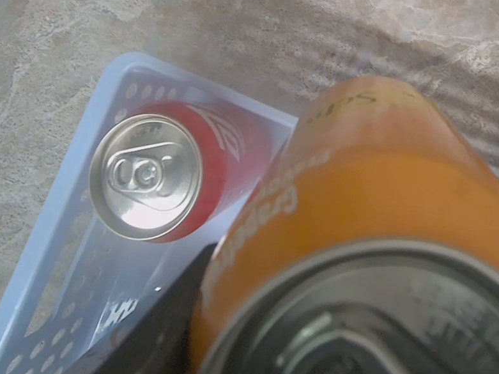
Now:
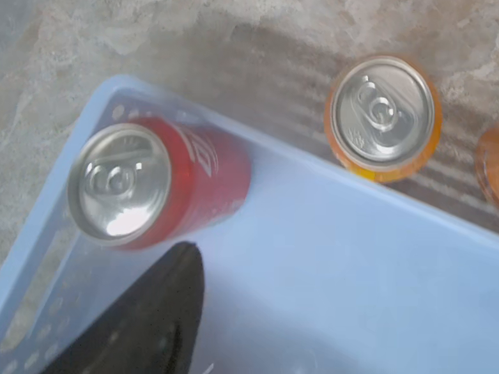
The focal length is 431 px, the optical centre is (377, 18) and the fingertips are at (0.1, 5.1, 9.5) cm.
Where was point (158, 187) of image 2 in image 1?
[188, 179]
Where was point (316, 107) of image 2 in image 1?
[336, 77]
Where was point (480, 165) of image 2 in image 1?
out of view
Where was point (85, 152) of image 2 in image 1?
[105, 142]
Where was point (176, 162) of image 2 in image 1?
[206, 152]
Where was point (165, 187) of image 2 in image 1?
[196, 179]
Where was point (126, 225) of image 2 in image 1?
[157, 219]
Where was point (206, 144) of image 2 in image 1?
[232, 128]
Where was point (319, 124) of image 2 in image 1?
[339, 96]
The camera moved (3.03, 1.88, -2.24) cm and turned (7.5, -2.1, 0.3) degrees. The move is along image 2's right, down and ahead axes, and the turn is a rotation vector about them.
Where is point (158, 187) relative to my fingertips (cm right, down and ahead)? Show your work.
Match in image 1: (188, 179)
Lens distortion: small
Corrected for the turn = (188, 179) rotated by (-7.5, 2.1, -0.3) degrees = (197, 245)
Shift in y = 245 - 187 = 58 px
Pixels from centre = 245 - 18 = 227 px
Depth = (focal length * move down - pixels from centre * move ahead) / shift = (431 * 1.88 - 227 * (-2.24)) / 58 = (810.28 - (-508.48)) / 58 = 1318.76 / 58 = 22.7 cm
Right of the camera ≈ -11.5 cm
Down from the camera ≈ 8.3 cm
From the fingertips = (right, down, depth) - fingertips = (-11.5, 8.3, 22.7) - (0.1, 5.1, 9.5) = (-11.6, 3.2, 13.2) cm
Would the fingertips close on that exact spot? no
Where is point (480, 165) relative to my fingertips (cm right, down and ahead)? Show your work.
Match in image 1: out of view, so can't triangulate
Depth by eye ≈ 30.2 cm
Right of the camera ≈ 7.2 cm
Down from the camera ≈ 9.6 cm
From the fingertips = (right, down, depth) - fingertips = (7.2, 9.6, 30.2) - (0.1, 5.1, 9.5) = (7.1, 4.5, 20.7) cm
Would the fingertips close on that exact spot? no
